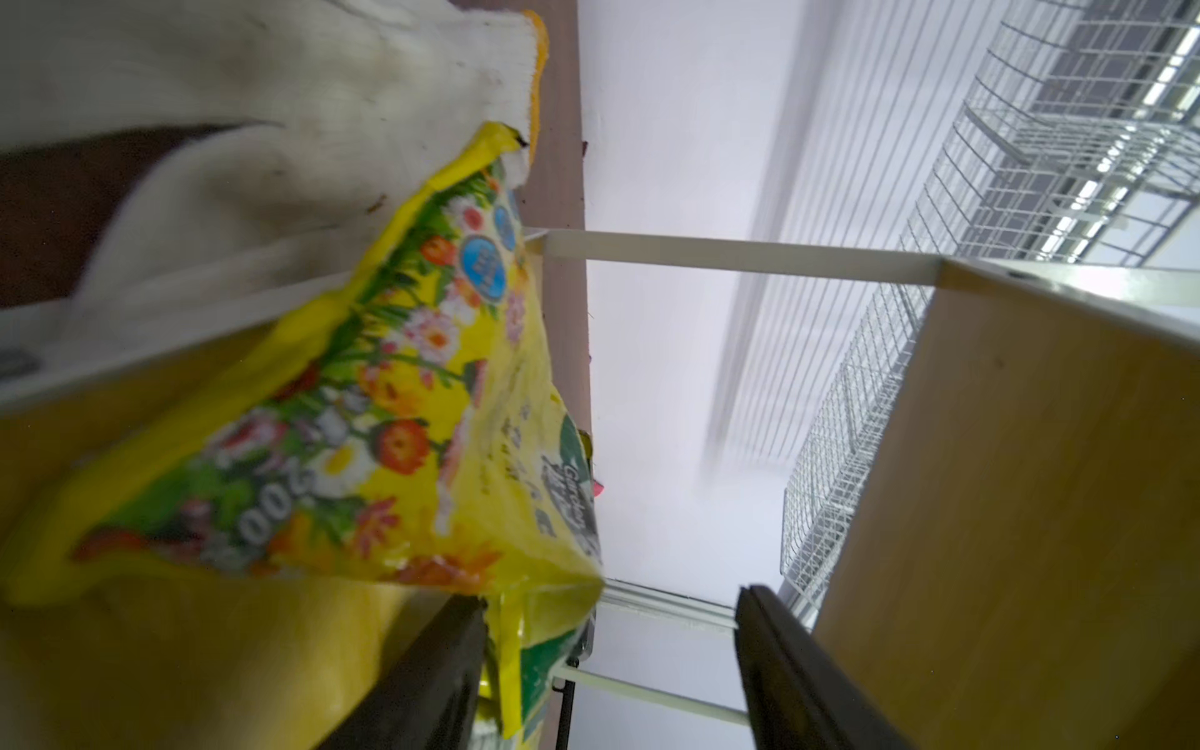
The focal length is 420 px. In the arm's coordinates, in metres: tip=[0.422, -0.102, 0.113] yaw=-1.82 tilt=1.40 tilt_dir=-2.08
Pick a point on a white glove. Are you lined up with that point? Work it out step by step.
White glove: pixel (259, 97)
Where the gripper would land if lowered vertically: (556, 598)
Offset right in the image ≈ 0.047 m (as if seen from straight overhead; perspective puts the point's pixel left of the landing spot)
Offset up in the image ≈ 0.083 m
Image right, in the arm's axes = (cos(yaw), sin(yaw)) = (cos(-1.82), sin(-1.82)) = (-0.247, -0.969)
Image up, in the arm's axes = (-sin(yaw), cos(yaw)) = (0.969, -0.247)
Move = offset right · image right + offset up · image up = 0.047 · (-0.247, -0.969) + 0.083 · (0.969, -0.247) = (0.069, -0.066) m
New position = tip + move = (0.422, -0.102) + (0.069, -0.066) = (0.491, -0.168) m
Length of the move = √(0.069² + (-0.066)²) = 0.095 m
Lined up (within 0.02 m)? 0.095 ≥ 0.02, so no
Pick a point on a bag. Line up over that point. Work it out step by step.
Bag: pixel (364, 416)
Where the gripper would land if lowered vertically: (556, 598)
Offset right in the image ≈ 0.000 m
Offset up in the image ≈ 0.052 m
Image right, in the arm's axes = (cos(yaw), sin(yaw)) = (cos(-1.82), sin(-1.82)) = (-0.247, -0.969)
Image up, in the arm's axes = (-sin(yaw), cos(yaw)) = (0.969, -0.247)
Move = offset right · image right + offset up · image up = 0.000 · (-0.247, -0.969) + 0.052 · (0.969, -0.247) = (0.050, -0.013) m
New position = tip + move = (0.422, -0.102) + (0.050, -0.013) = (0.472, -0.115) m
Length of the move = √(0.050² + (-0.013)²) = 0.052 m
Lined up already (within 0.02 m)? 0.052 ≥ 0.02, so no
